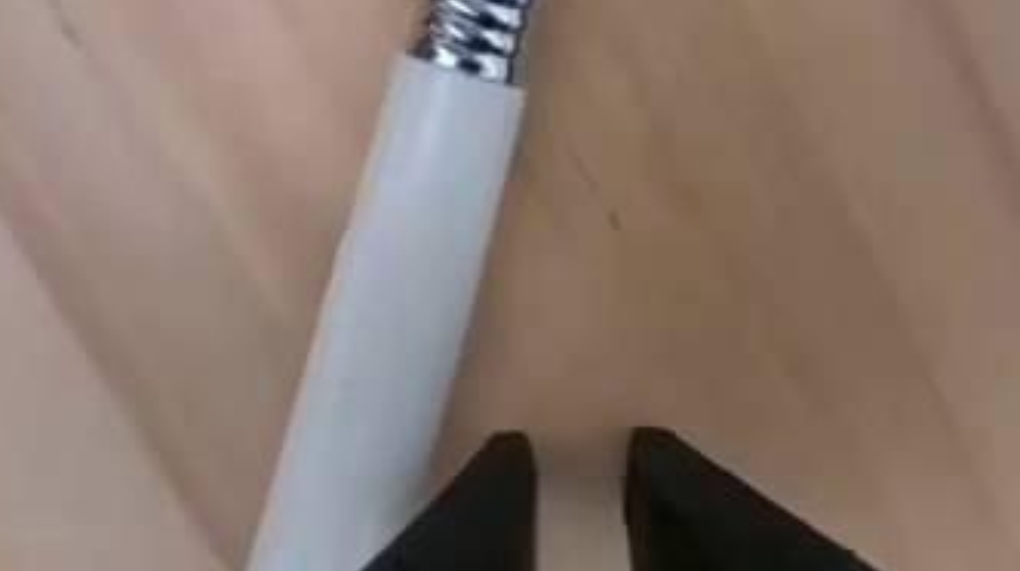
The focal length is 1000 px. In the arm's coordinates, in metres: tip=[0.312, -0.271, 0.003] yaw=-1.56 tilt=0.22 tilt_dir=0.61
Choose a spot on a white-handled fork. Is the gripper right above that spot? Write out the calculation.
White-handled fork: pixel (413, 265)
Where the gripper would land: (593, 456)
Offset right in the picture ≈ -0.018 m
Offset up in the picture ≈ 0.022 m
Picture right, in the arm's axes = (cos(yaw), sin(yaw)) = (cos(-1.56), sin(-1.56)) = (0.011, -1.000)
Picture up, in the arm's axes = (-sin(yaw), cos(yaw)) = (1.000, 0.011)
Move = offset right × picture right + offset up × picture up = -0.018 × (0.011, -1.000) + 0.022 × (1.000, 0.011) = (0.022, 0.018) m
New position = tip + move = (0.312, -0.271) + (0.022, 0.018) = (0.334, -0.253) m
Length of the move = √(0.022² + 0.018²) = 0.028 m
Lined up (within 0.02 m)? 0.028 ≥ 0.02, so no
